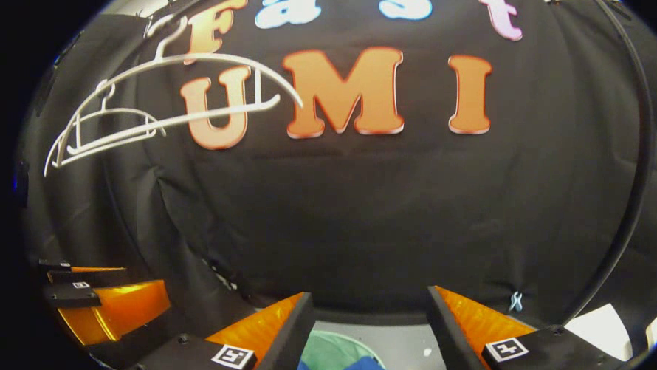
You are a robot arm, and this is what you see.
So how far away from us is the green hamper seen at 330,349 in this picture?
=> I'd say 0.58 m.
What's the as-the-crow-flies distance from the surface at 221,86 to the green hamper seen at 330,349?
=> 1.08 m
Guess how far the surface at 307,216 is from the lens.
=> 0.85 m, roughly.
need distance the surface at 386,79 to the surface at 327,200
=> Around 0.50 m.
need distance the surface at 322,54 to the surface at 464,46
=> It comes to 0.48 m.
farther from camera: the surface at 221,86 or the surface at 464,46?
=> The farther one is the surface at 221,86.
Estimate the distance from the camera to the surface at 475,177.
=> The surface at 475,177 sits about 0.70 m away.
